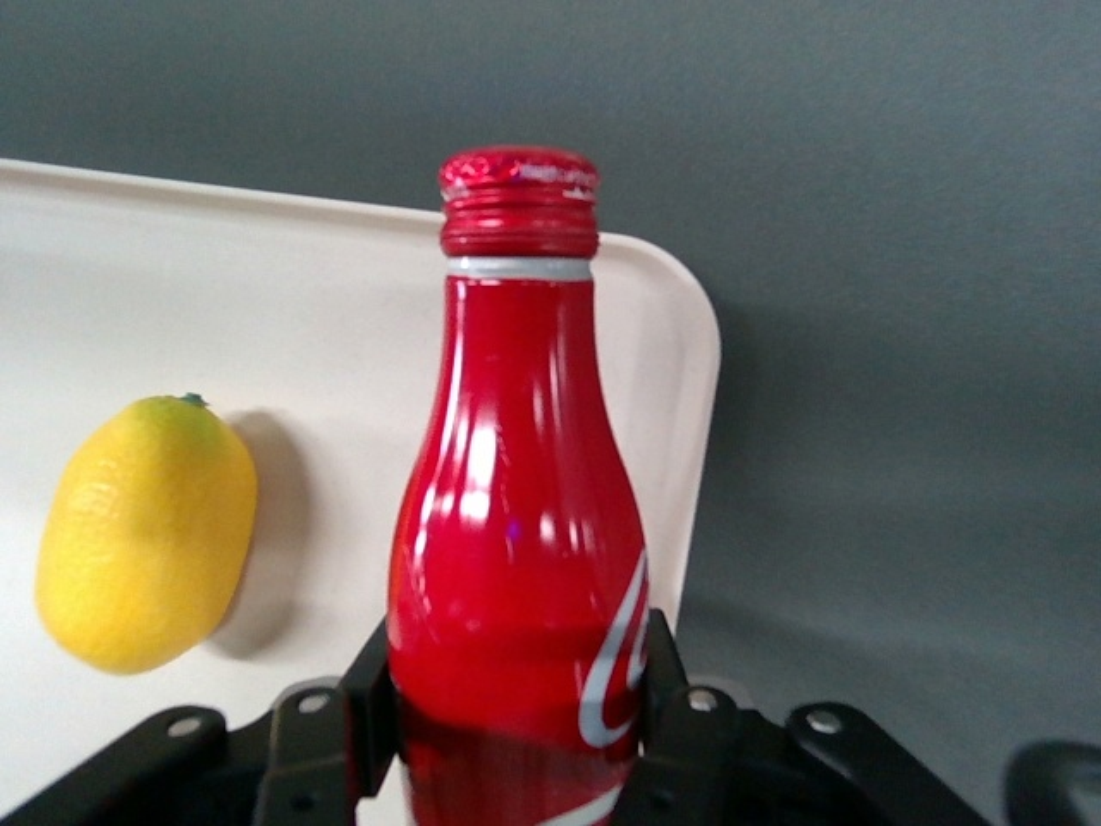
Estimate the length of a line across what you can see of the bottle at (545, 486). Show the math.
True size ≈ 4.1 cm
Endpoints: (408, 486), (628, 486)
Apparent size = 628 - 408 = 220 px
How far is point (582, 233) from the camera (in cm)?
11.6
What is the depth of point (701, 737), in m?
0.10
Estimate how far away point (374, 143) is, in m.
0.22
